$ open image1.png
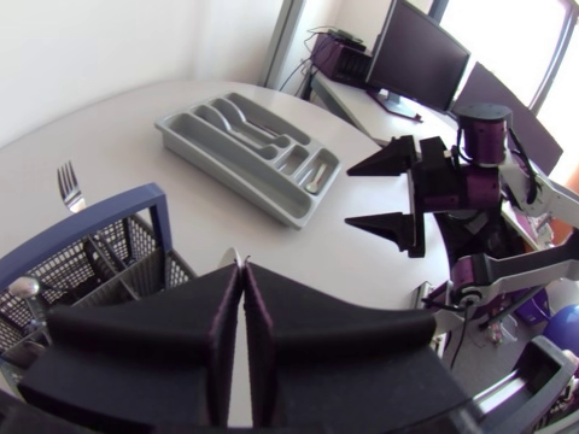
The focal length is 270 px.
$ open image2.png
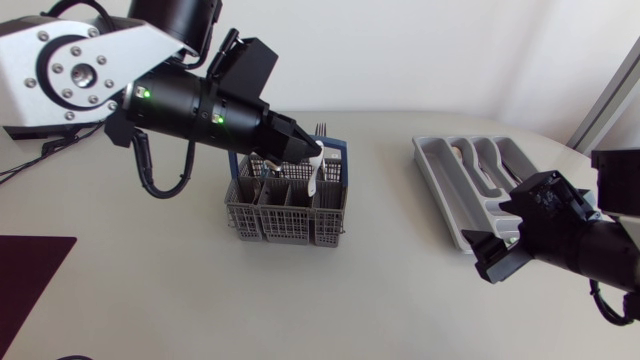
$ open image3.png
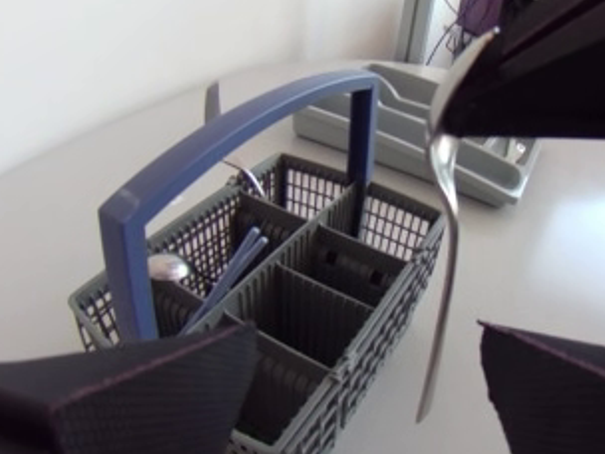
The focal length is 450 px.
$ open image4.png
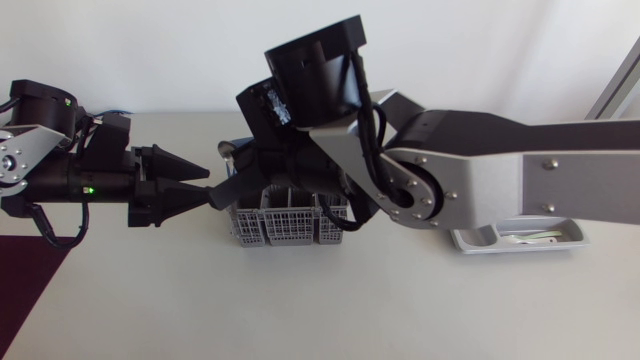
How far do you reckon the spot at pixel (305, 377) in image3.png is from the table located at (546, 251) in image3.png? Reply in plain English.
Roughly 37.4 centimeters in a straight line.
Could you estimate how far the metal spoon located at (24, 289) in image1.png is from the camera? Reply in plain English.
Close to 16.3 centimeters.
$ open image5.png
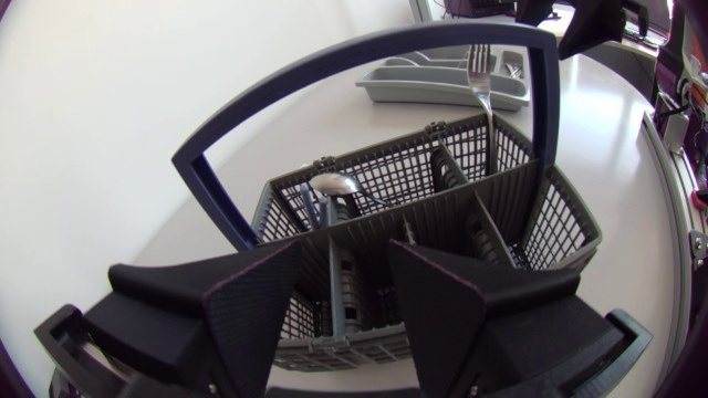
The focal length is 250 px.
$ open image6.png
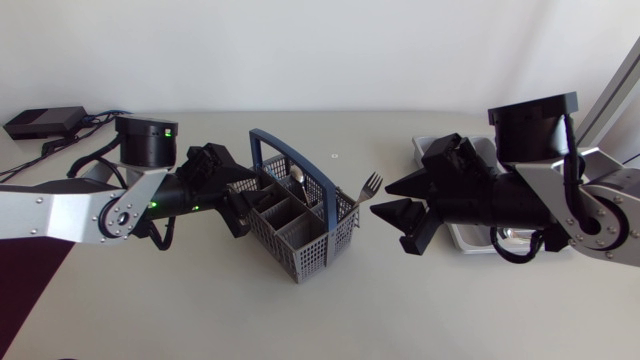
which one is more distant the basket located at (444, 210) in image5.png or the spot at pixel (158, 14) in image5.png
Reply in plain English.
The more distant is the spot at pixel (158, 14) in image5.png.
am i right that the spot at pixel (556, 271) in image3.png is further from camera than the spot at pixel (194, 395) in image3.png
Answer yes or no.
yes
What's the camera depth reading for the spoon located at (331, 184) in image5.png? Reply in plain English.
About 20.0 centimeters from the camera.
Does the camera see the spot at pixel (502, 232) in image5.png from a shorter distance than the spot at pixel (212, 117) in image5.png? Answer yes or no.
no
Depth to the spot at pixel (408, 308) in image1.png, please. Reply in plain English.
Looks like 48.2 centimeters.
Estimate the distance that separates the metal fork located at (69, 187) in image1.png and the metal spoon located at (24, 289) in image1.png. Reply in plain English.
Best guess: 11.8 centimeters.
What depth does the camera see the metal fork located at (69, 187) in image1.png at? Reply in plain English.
Roughly 20.5 centimeters from the viewpoint.
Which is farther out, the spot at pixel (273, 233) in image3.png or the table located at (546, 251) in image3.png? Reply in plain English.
the table located at (546, 251) in image3.png
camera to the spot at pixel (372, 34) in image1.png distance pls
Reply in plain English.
That's 168.5 centimeters.
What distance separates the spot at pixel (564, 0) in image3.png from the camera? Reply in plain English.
The spot at pixel (564, 0) in image3.png sits about 10.6 centimeters away.
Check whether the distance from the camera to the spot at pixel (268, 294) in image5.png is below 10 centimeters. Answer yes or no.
yes
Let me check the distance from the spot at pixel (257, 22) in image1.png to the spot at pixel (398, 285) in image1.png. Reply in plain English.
Looks like 112.8 centimeters.
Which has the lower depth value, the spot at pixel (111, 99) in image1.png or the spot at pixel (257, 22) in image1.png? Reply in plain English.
Pretty sure it's the spot at pixel (111, 99) in image1.png.
